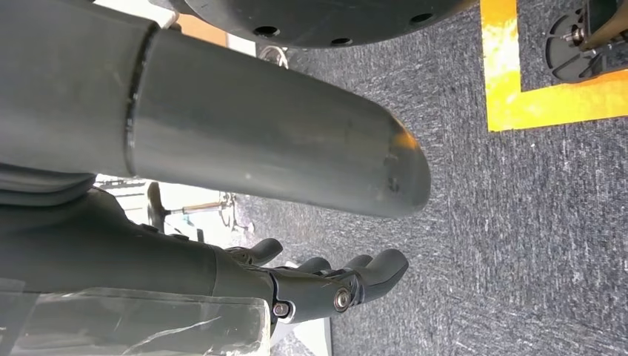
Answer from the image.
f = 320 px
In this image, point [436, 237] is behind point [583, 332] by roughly 15.1 centimeters.
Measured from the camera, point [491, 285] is 47.7 centimeters away.
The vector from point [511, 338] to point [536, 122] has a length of 31.3 centimeters.
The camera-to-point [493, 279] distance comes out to 47.3 centimeters.
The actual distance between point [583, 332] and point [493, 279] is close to 11.3 centimeters.
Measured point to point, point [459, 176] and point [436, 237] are 11.6 centimeters apart.
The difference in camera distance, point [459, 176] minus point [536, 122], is 9.4 centimeters.
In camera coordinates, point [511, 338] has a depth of 46.4 centimeters.
